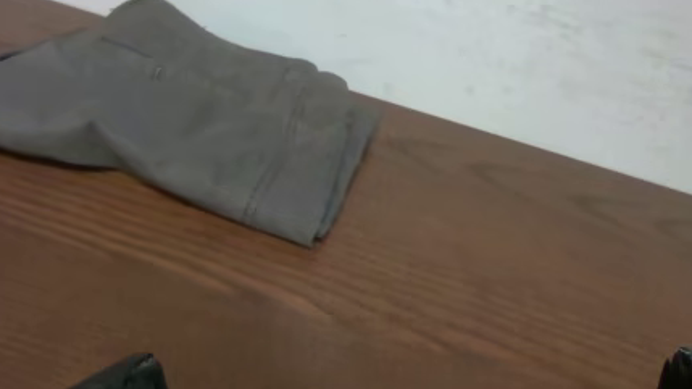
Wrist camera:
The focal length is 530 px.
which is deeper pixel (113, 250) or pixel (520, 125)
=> My answer is pixel (520, 125).
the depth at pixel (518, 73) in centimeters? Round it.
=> Roughly 56 cm from the viewpoint.
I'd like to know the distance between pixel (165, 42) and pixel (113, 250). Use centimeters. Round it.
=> Estimated: 24 cm.
